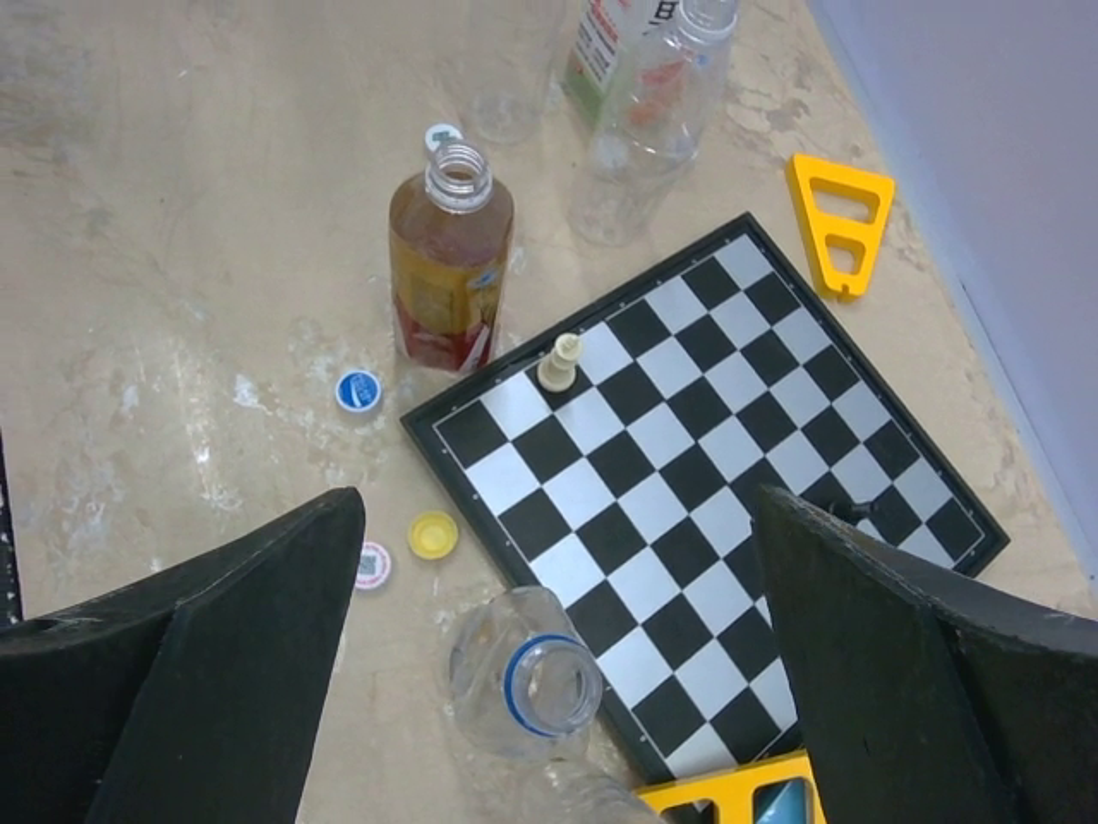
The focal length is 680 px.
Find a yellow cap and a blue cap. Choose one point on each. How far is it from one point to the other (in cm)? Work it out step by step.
Yellow cap: at (433, 533), depth ≈ 43.0 cm
Blue cap: at (361, 387), depth ≈ 43.9 cm
Offset in the image plane ≈ 10.5 cm
Depth offset = 43.9 - 43.0 = 0.9 cm
Distance = sqrt(offset in the image plane^2 + depth offset^2) = sqrt(10.5^2 + 0.9^2) = 10.5 cm
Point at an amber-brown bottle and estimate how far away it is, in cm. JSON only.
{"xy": [452, 215], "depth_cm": 31.9}
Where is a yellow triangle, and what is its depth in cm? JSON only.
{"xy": [810, 175], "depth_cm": 56.2}
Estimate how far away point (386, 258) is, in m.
0.484
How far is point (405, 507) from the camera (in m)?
0.436
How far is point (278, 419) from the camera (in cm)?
43.7
